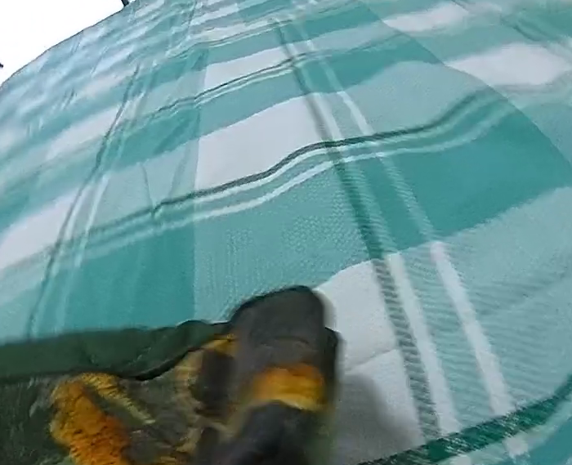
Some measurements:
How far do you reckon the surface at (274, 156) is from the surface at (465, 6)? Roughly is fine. Around 11 inches.
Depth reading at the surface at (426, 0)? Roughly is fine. Around 18 inches.
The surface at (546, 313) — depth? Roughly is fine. Around 5 inches.
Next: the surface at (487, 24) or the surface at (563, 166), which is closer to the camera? The surface at (563, 166).
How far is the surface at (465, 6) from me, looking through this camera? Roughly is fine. Around 16 inches.
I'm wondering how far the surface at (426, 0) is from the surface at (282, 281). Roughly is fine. Around 16 inches.
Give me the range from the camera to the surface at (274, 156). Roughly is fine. Around 11 inches.
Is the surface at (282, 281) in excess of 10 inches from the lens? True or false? False.
